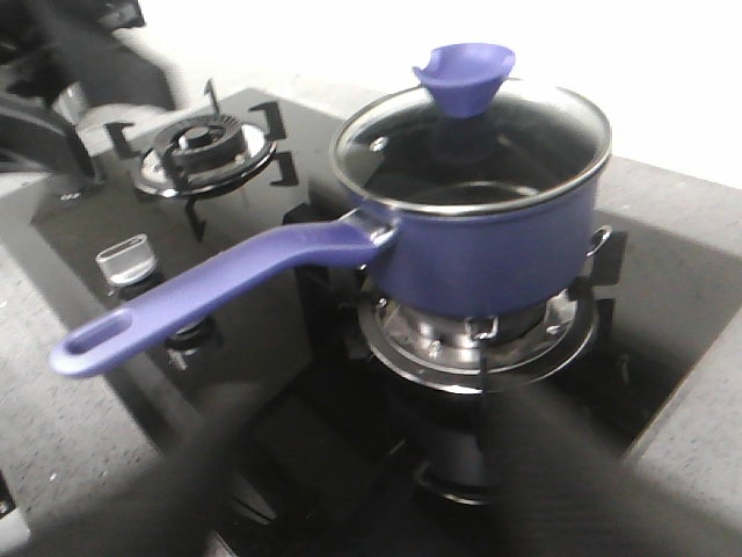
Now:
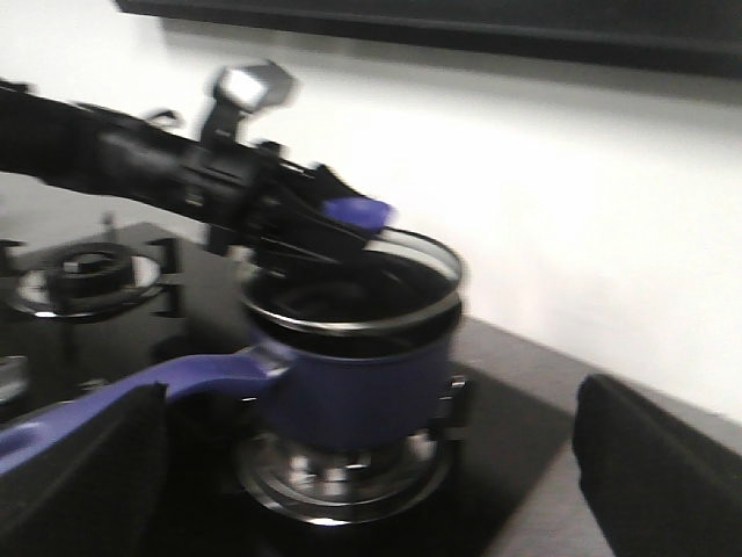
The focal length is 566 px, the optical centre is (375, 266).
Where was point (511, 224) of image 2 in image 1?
[675, 26]
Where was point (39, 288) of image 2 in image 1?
[156, 167]
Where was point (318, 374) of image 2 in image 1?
[432, 236]
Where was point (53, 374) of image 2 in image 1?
[180, 251]
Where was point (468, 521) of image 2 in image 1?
[622, 388]
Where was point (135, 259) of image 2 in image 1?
[243, 128]
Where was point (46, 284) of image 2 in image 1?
[162, 163]
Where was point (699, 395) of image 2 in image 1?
out of view
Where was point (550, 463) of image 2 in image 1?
[726, 320]
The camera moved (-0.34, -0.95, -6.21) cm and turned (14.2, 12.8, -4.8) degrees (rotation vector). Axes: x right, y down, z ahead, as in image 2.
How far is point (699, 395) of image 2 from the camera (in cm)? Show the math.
In image 1: out of view, so can't triangulate
Depth ≈ 56.3 cm
